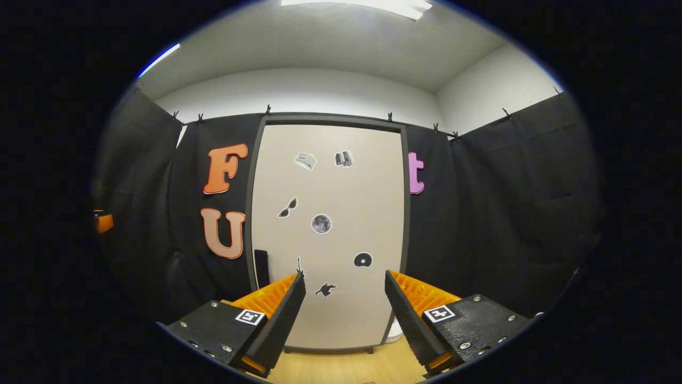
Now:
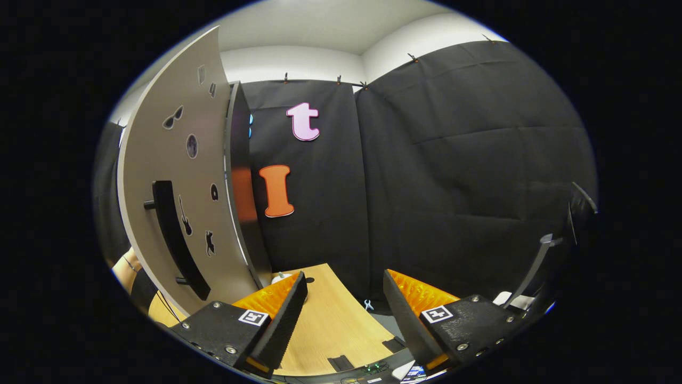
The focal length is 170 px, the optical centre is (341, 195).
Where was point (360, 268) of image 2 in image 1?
hidden
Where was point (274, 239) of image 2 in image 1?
hidden
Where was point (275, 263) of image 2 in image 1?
hidden
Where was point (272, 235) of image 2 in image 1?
hidden
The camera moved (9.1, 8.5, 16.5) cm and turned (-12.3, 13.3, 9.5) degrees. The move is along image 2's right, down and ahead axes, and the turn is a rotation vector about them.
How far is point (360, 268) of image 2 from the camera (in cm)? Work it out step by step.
Same point in image 1: hidden, so can't triangulate
Depth ≈ 104.1 cm
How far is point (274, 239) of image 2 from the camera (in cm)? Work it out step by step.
Same point in image 1: hidden, so can't triangulate
Depth ≈ 81.9 cm
